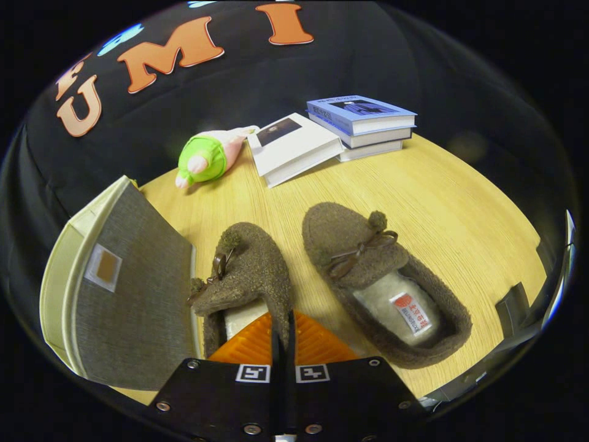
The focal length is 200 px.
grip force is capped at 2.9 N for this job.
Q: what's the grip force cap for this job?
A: the grip force is capped at 2.9 N.
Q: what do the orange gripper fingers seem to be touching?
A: the edge of a brown slipper
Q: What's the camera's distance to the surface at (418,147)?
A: 15.8 inches
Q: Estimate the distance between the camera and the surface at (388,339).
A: 4.8 inches
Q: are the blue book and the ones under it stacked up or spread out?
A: stacked up
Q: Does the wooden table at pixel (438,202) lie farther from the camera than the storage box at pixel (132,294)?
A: Yes
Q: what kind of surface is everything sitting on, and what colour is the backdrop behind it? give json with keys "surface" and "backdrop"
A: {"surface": "light wooden table", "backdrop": "black"}
